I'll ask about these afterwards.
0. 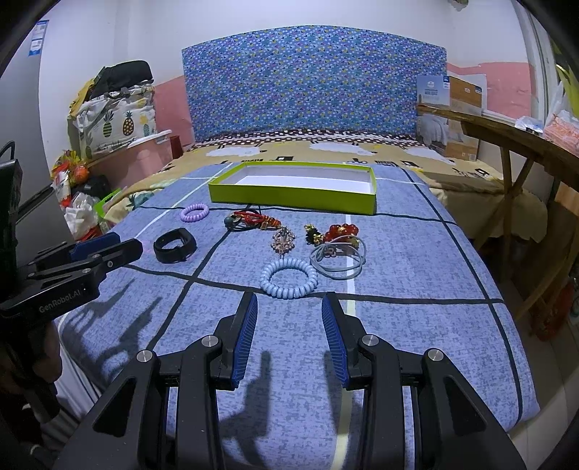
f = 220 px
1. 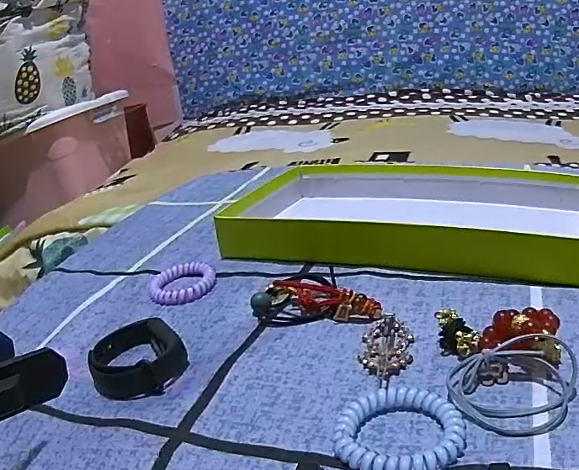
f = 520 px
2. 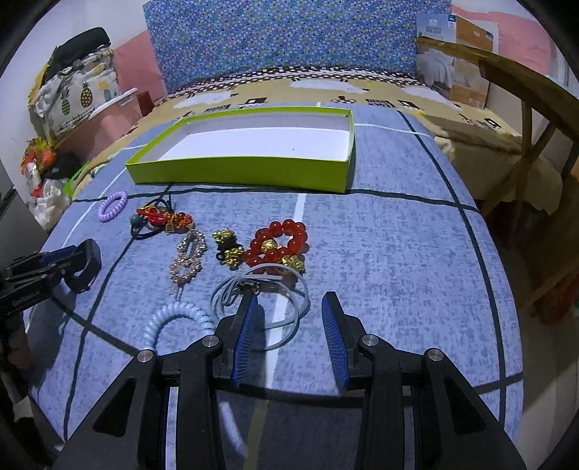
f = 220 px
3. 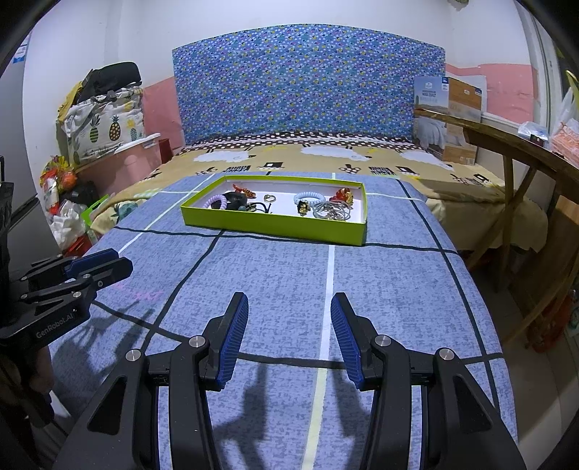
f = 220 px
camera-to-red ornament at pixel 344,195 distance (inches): 13.8
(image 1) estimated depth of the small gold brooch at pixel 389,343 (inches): 10.3
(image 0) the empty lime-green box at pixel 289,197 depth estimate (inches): 13.1
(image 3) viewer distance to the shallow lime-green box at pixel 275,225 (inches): 11.4
